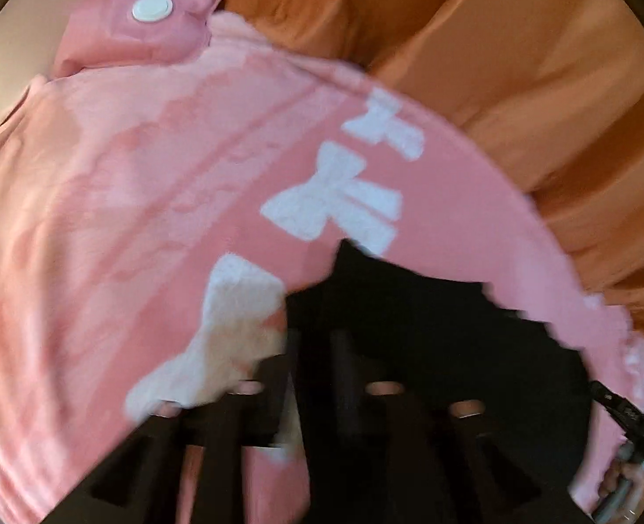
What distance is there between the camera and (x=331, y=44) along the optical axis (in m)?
0.253

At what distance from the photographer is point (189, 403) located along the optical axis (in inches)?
4.19

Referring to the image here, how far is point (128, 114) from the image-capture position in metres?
0.160

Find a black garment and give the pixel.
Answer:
(448, 332)

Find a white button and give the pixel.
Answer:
(151, 10)

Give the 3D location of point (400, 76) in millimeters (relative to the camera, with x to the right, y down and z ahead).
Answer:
(99, -233, 271)

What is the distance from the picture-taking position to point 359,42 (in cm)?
27.4

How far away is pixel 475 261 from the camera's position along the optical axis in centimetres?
26.5

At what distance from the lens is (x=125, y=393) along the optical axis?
0.306 feet

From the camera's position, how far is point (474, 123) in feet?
0.984

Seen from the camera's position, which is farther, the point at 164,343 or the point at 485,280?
the point at 485,280

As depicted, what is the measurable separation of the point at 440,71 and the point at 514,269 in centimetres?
26.9

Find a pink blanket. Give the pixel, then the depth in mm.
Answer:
(139, 199), 138 mm

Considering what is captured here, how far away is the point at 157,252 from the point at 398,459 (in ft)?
0.485

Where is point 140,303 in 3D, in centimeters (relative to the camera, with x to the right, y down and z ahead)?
(-9.5, 2.1, 11.6)

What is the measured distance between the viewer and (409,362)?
0.157m

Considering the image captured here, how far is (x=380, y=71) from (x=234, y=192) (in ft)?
0.888

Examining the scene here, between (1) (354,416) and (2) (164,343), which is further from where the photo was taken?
(2) (164,343)

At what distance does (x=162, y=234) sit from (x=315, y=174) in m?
0.128

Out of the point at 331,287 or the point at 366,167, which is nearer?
the point at 331,287
